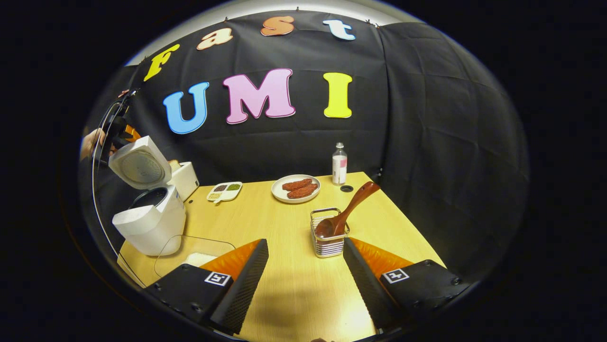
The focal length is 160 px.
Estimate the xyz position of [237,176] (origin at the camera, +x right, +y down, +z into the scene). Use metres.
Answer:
(-0.382, 0.011, 0.813)

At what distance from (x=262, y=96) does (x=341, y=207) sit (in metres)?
0.69

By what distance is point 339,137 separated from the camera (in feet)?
2.74

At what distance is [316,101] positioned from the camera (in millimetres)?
724

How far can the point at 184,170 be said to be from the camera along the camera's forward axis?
22.35 inches

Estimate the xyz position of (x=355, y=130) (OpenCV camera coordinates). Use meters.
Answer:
(0.305, -0.296, 0.836)

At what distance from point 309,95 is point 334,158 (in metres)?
0.41

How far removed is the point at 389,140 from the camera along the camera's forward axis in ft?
2.83

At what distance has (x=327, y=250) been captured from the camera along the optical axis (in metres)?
0.30

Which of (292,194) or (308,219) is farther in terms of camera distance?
(292,194)

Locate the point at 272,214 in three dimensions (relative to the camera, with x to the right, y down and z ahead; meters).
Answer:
(-0.110, 0.153, 0.496)

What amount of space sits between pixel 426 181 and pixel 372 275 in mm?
867

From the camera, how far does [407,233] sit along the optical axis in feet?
1.09

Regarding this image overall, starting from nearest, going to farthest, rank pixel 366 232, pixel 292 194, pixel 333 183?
pixel 366 232, pixel 292 194, pixel 333 183

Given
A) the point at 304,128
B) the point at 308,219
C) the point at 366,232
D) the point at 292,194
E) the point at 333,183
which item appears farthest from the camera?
the point at 304,128

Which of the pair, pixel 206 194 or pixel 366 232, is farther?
pixel 206 194

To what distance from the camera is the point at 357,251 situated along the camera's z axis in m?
0.10

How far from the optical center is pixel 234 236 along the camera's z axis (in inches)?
15.29

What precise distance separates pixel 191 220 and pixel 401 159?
1141 mm

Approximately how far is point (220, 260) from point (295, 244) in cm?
30.8

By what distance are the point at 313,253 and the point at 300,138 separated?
642 millimetres

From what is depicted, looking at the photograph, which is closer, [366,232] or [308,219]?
[366,232]

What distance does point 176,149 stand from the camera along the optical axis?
0.64 metres
